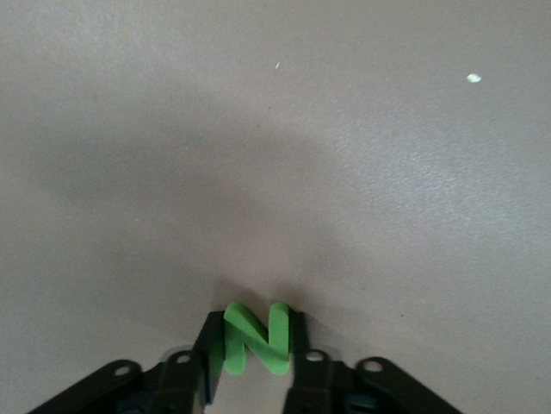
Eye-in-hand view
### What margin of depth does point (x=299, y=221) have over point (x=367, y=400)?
4.8cm

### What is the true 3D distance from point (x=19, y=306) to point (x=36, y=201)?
5.3cm

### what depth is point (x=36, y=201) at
15.3cm

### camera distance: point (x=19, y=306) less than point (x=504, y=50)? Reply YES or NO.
NO

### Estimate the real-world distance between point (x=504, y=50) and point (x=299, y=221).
11.1cm

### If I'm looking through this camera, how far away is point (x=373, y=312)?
15.5cm

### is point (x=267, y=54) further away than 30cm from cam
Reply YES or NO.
NO

